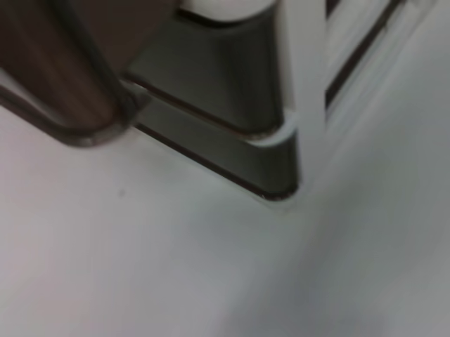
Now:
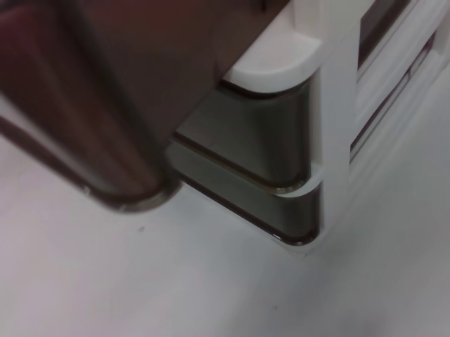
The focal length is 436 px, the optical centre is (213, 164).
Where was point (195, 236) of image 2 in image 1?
[175, 198]
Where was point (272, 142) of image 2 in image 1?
[240, 81]
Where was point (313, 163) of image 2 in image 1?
[285, 109]
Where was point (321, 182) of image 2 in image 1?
[296, 130]
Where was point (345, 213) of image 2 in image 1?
[324, 168]
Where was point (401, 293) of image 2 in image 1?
[381, 243]
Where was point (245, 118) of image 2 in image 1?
[210, 54]
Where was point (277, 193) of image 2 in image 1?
[250, 140]
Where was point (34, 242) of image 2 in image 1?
[12, 211]
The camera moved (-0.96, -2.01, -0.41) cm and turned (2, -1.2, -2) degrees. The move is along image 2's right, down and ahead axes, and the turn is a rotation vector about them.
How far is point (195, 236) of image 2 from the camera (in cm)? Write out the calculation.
Match in image 1: (175, 198)
Lens distortion: small
With the camera's turn undone = (175, 198) rotated by (-2, 1.2, 2) degrees = (183, 212)
Disparity in y = 212 - 236 = -24 px
Pixels from centre = 212 - 164 = 48 px
Depth = (focal length * move down - pixels from centre * move ahead) / disparity = (436 * (-2.01) - 48 * (-0.41)) / (-24) = (-876.36 - (-19.68)) / (-24) = -856.68 / (-24) = 35.7 cm
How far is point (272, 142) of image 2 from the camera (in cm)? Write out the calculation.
Match in image 1: (240, 81)
Lens distortion: small
With the camera's turn undone = (240, 81) rotated by (-2, 1.2, 2) degrees = (252, 98)
Disparity in y = 98 - 142 = -44 px
Pixels from centre = 98 - 164 = -66 px
Depth = (focal length * move down - pixels from centre * move ahead) / disparity = (436 * (-2.01) - (-66) * (-0.41)) / (-44) = (-876.36 - 27.06) / (-44) = -903.42 / (-44) = 20.5 cm
